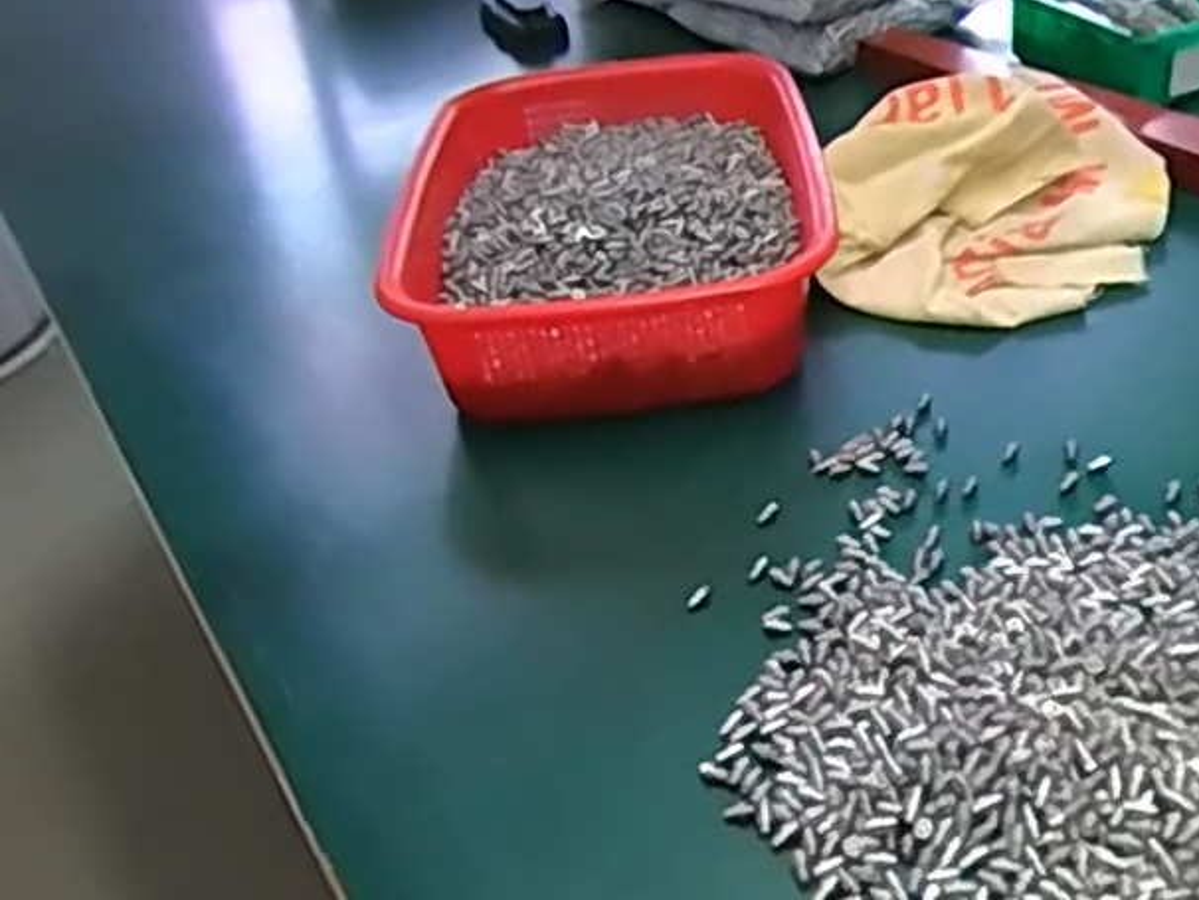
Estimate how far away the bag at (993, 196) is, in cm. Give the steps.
Endpoints: (833, 196), (1169, 196)
Actual size ≈ 18.1 cm
Apparent size = 1169 - 833 = 336 px
Focal length ≈ 1220 px
Distance = focal length × actual size / apparent size = 1220 × 18.1 / 336 = 65.7 cm
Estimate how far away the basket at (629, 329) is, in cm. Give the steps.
Endpoints: (382, 240), (836, 240)
Actual size ≈ 23.7 cm
Apparent size = 836 - 382 = 454 px
Distance = focal length × actual size / apparent size = 1220 × 23.7 / 454 = 63.7 cm
